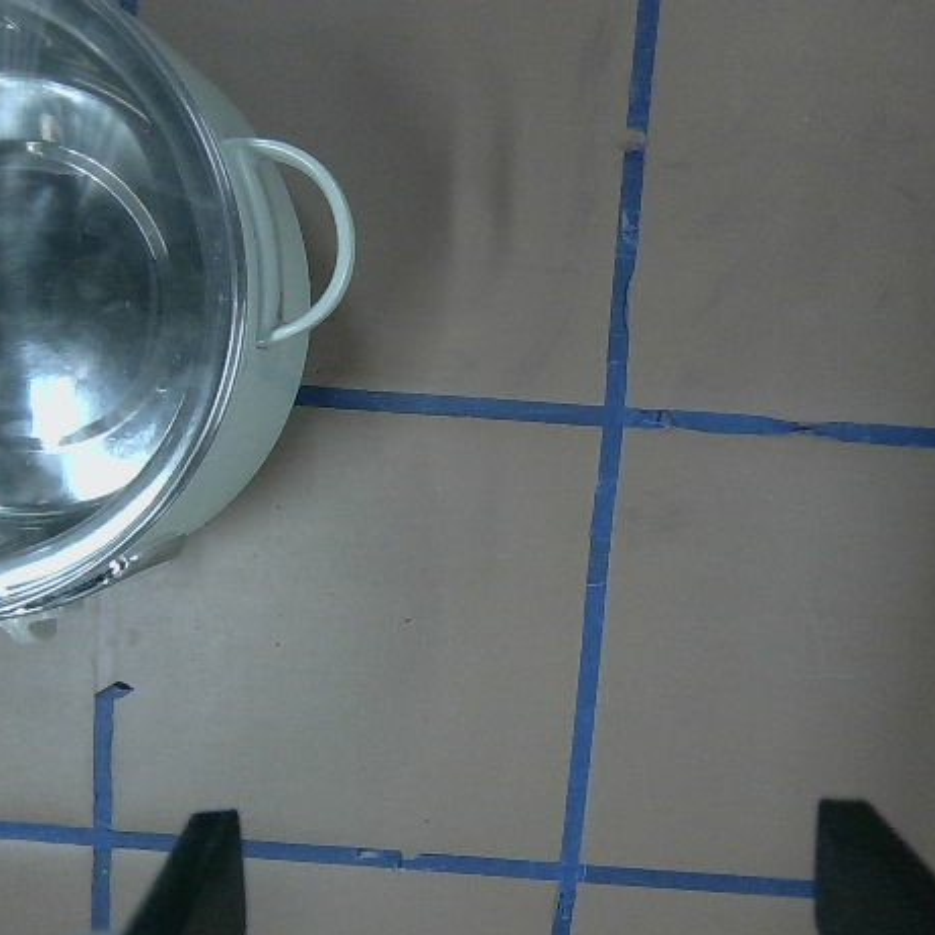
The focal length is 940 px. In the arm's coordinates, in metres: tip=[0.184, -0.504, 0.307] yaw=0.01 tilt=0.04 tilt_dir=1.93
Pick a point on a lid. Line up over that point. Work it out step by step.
Lid: at (17, 218)
Where the gripper would land: (488, 560)
Offset right in the image ≈ -0.172 m
Offset up in the image ≈ 0.148 m
Image right, in the arm's axes = (cos(yaw), sin(yaw)) = (cos(0.01), sin(0.01)) = (1.000, 0.010)
Image up, in the arm's axes = (-sin(yaw), cos(yaw)) = (-0.010, 1.000)
Move = offset right × image right + offset up × image up = -0.172 × (1.000, 0.010) + 0.148 × (-0.010, 1.000) = (-0.173, 0.146) m
Goal = tip + move = (0.184, -0.504) + (-0.173, 0.146) = (0.011, -0.358) m
Length of the move = √((-0.173)² + 0.146²) = 0.226 m
Lined up before the move (within 0.02 m)? 0.226 ≥ 0.02, so no
